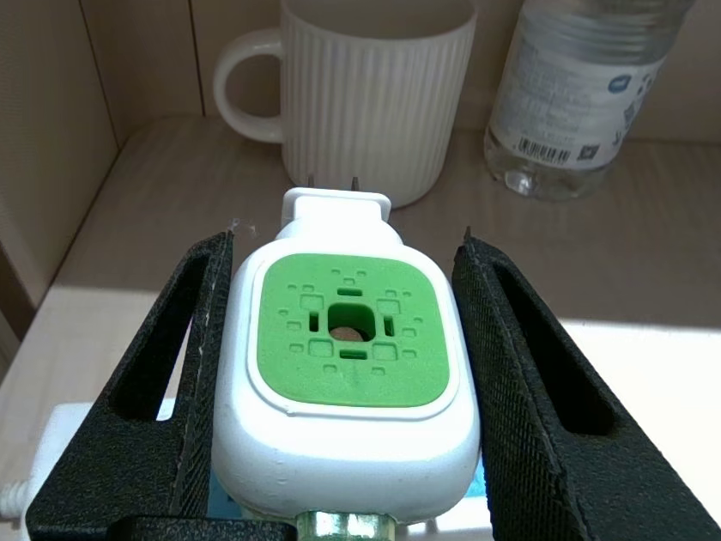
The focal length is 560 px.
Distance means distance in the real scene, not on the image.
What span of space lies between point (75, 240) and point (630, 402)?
0.25 metres

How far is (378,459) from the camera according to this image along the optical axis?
7.4cm

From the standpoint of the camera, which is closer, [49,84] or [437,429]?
[437,429]

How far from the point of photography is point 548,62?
268 millimetres

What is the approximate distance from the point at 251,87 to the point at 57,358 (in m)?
0.17

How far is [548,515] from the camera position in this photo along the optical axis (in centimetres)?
6.8

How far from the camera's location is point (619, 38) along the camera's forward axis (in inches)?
9.92

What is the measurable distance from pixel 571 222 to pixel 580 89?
2.71 inches

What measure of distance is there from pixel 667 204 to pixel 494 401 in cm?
28.5

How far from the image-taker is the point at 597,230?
0.30 metres

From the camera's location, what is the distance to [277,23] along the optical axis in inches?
12.06

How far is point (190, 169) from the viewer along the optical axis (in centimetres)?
30.5

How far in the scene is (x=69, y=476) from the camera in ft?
0.20

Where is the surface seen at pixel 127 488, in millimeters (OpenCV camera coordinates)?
(-26, 24, 60)

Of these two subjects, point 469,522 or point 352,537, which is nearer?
point 352,537

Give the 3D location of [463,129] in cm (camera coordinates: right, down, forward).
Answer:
(6.2, -8.6, 35.2)

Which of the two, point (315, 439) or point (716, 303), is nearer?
point (315, 439)

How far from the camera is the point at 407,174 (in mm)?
280

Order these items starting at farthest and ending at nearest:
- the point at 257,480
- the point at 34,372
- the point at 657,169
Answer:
1. the point at 657,169
2. the point at 34,372
3. the point at 257,480

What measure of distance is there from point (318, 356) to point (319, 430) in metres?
0.01

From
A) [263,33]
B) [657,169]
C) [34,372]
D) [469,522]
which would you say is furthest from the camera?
[657,169]

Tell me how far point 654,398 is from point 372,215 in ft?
0.57

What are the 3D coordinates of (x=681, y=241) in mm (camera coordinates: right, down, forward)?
(161, -14, 301)
